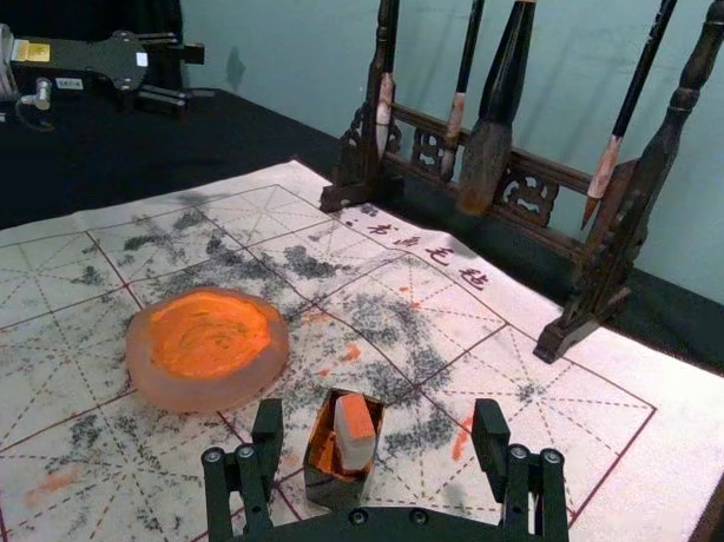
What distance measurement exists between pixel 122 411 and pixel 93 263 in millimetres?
160

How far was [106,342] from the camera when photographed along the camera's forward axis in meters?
0.289

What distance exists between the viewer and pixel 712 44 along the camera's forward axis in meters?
0.225

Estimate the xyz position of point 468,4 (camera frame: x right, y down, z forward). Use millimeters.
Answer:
(106, -266, 458)

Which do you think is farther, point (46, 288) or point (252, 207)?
point (252, 207)

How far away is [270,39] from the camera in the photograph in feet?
2.333

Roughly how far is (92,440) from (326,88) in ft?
1.797

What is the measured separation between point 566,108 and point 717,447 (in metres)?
0.292

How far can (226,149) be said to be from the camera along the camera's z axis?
59.1 cm

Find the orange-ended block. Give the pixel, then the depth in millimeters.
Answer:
[355, 433], 159 millimeters

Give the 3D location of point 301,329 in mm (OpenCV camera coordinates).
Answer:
(-41, 39, 311)

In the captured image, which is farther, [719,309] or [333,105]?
[333,105]

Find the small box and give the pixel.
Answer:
(324, 493)

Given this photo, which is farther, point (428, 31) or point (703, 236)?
point (428, 31)

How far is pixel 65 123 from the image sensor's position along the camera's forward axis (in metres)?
0.625

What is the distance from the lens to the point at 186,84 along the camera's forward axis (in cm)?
95.5

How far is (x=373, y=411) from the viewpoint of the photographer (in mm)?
194

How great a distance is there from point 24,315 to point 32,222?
13.8 centimetres

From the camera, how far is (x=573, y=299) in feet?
0.942
